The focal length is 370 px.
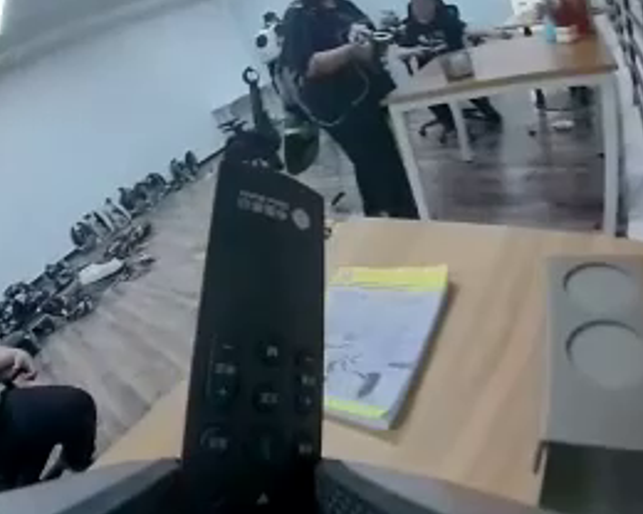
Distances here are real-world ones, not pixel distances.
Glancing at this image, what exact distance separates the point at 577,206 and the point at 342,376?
78.85 inches

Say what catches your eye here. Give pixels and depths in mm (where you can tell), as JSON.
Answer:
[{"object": "grey holder", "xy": [612, 376]}, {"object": "remote control", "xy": [251, 401], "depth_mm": 96}, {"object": "yellow booklet", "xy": [379, 342], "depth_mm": 478}]

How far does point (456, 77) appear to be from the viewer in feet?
5.179

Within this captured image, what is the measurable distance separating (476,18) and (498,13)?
25.8 cm

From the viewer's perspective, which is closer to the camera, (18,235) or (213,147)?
(18,235)

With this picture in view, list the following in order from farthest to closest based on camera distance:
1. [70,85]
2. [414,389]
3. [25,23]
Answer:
1. [70,85]
2. [25,23]
3. [414,389]

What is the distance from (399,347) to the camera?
1.507 feet

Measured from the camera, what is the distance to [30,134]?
389.9cm

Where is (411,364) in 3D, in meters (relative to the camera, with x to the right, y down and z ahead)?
(0.108, 0.124, 0.429)

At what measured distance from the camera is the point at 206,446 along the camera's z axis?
3.46 inches

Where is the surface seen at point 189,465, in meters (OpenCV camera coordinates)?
(-0.033, 0.055, 0.085)

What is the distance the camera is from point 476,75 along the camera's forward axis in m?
1.535

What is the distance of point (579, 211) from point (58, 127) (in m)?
5.592

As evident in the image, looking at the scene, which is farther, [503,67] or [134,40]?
[134,40]

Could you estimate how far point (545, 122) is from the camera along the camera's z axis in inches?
110.81

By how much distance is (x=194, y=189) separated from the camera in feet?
15.857

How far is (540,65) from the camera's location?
1376 mm

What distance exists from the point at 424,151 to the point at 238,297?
125.70 inches
